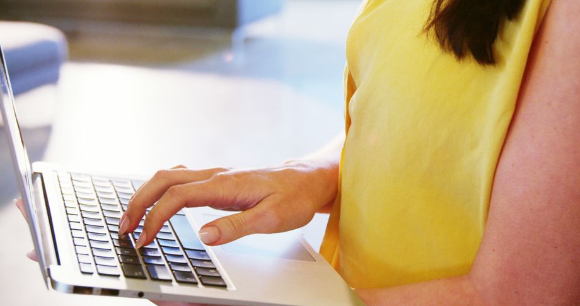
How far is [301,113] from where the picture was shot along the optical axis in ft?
12.5

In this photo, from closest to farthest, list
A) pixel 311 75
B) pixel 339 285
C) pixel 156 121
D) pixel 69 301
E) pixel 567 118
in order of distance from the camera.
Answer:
pixel 567 118 → pixel 339 285 → pixel 69 301 → pixel 156 121 → pixel 311 75

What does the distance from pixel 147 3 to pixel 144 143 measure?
2479 millimetres

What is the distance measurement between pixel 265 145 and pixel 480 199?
8.96ft

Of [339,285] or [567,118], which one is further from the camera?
[339,285]

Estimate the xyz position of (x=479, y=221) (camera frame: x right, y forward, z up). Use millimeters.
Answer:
(167, 601, -61)

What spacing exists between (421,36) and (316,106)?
332 cm

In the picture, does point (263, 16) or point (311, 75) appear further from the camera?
point (263, 16)

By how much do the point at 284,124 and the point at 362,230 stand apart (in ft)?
9.54

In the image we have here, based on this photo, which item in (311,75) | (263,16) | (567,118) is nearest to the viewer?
(567,118)

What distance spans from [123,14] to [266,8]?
119 cm

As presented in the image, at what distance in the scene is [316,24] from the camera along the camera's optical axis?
21.0 ft

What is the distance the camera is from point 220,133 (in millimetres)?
3443

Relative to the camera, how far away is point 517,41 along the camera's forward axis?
518mm

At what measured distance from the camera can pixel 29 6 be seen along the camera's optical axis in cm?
570

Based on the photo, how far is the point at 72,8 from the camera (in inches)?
223

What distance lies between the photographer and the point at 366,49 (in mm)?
686

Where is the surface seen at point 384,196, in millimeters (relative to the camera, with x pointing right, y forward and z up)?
(92, 665, -42)

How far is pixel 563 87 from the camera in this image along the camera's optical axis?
48 cm

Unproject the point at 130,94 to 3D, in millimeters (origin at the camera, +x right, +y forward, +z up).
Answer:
(-968, 4124, 358)

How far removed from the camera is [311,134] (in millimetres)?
3463

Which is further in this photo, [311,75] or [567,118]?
[311,75]

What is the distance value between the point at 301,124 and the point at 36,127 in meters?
1.36
